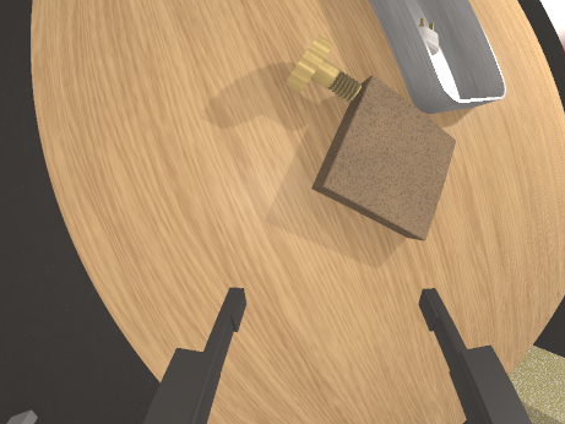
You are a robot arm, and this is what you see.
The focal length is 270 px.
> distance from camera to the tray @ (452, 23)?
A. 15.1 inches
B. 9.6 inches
B
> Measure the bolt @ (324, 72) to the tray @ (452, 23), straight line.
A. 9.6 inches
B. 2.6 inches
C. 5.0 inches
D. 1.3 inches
A
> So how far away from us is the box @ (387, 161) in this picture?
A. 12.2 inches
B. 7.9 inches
B
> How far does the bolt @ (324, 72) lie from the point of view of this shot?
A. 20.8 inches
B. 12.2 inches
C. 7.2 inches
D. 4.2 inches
C
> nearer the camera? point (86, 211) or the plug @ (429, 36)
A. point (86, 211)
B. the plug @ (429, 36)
A
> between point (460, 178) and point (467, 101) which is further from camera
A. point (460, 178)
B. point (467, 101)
A
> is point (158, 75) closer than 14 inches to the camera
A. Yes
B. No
A
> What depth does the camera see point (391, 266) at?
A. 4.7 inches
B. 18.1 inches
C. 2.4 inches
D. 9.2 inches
D
